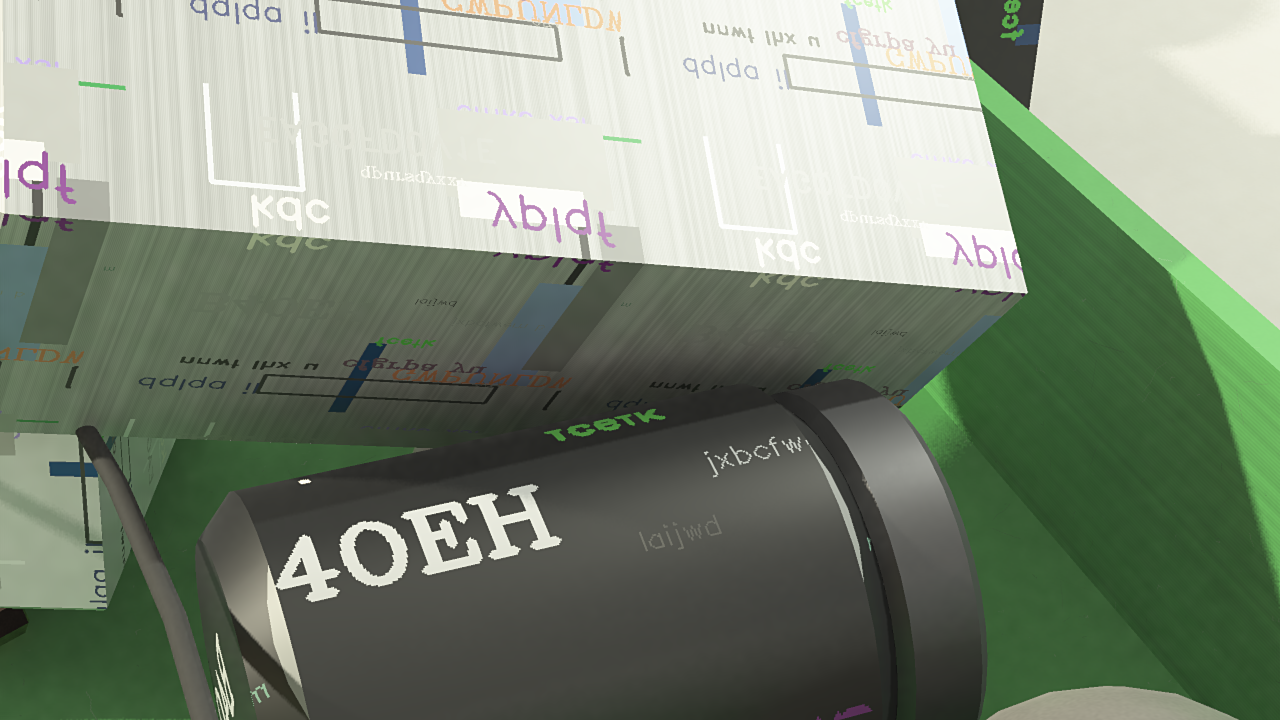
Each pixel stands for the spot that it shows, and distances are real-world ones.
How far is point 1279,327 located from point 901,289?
0.598 ft

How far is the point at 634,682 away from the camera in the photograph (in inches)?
11.39

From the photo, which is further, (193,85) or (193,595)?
(193,595)

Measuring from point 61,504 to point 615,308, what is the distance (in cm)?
9.7

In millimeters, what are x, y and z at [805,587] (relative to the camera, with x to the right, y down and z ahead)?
(24, 32, 298)

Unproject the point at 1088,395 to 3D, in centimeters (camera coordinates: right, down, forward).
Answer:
(8.2, 0.6, 38.1)

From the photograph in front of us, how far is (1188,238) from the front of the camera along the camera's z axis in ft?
1.65

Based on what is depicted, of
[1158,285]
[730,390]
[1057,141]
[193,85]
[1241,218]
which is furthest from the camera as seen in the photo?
[1241,218]

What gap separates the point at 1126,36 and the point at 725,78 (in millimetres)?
301

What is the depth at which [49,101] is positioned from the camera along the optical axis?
0.912 ft

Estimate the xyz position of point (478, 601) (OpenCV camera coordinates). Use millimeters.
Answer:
(-22, 33, 286)

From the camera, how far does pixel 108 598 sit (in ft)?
1.14

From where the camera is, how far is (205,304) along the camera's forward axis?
296mm

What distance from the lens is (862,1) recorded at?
346mm

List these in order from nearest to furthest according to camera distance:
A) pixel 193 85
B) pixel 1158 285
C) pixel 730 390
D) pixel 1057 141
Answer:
pixel 193 85 < pixel 730 390 < pixel 1158 285 < pixel 1057 141

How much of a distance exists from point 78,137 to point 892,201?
125 mm

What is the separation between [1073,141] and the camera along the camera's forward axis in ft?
1.78

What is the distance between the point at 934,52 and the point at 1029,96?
14.2 cm

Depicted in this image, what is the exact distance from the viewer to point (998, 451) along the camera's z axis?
41.9 centimetres

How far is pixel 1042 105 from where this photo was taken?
56.0cm

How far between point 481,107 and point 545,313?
0.03 meters

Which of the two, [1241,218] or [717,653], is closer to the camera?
[717,653]

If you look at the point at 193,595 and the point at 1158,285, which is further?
the point at 193,595
